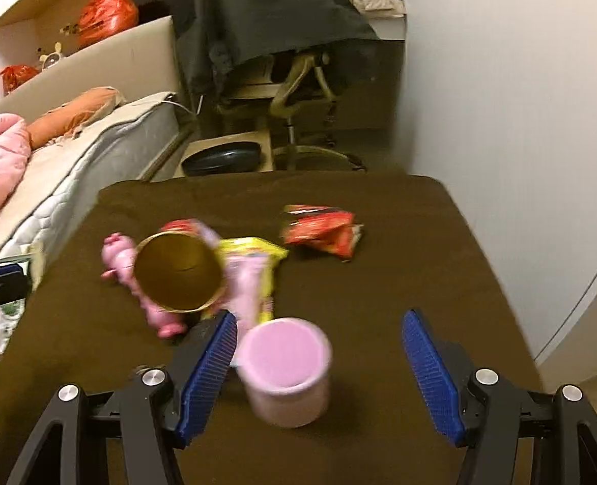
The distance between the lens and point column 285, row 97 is ninety-seven centimetres.
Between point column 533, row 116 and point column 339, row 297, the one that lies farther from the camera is point column 533, row 116.
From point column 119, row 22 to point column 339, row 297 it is one hundred fifty-nine centimetres.
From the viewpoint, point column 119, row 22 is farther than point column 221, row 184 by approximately sixty centimetres.
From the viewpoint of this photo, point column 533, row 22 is thirty-one centimetres away.
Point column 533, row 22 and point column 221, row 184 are fifty-eight centimetres apart.
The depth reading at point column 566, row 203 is thirty-five centimetres.
